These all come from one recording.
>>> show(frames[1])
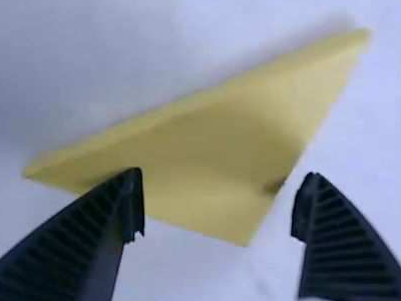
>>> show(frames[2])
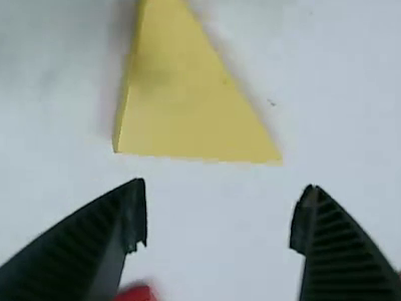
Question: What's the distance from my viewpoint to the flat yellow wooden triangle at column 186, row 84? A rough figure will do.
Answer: Roughly 0.16m from the viewpoint.

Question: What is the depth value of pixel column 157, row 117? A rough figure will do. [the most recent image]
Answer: About 0.16m.

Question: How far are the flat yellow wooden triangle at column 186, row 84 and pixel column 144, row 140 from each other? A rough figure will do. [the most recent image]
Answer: Straight line: 0.03m.

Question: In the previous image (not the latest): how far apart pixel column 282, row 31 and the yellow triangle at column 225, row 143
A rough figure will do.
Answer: Looks like 0.03m.

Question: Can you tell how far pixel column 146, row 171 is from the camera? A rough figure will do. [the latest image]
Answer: Maybe 0.18m.

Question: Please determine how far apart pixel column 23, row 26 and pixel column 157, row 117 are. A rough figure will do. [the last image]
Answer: Looks like 0.06m.

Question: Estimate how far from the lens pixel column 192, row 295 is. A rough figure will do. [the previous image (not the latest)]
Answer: I'd say 0.16m.

